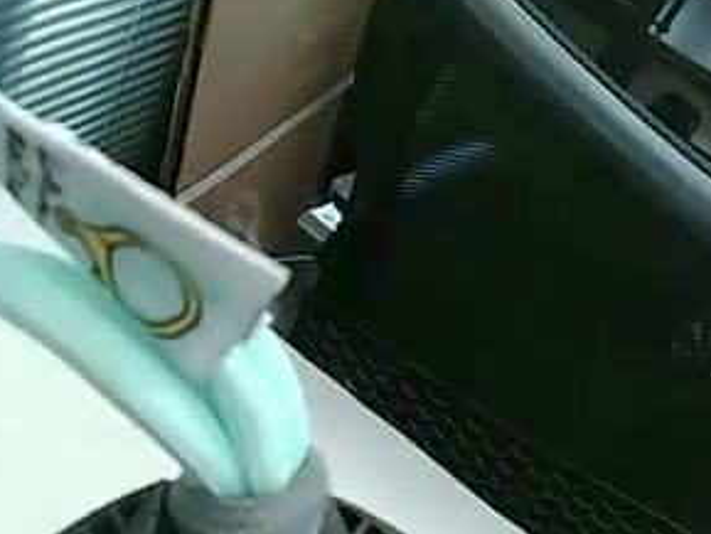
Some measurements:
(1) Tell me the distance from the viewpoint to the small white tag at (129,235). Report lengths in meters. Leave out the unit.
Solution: 0.108
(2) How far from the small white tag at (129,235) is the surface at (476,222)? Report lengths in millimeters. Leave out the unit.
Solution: 531
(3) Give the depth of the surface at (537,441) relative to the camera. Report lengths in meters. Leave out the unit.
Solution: 0.711
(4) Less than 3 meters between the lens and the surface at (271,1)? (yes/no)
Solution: Yes.
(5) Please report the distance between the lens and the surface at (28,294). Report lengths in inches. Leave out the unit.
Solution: 4.5
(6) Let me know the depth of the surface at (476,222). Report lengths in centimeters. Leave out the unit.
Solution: 63.1
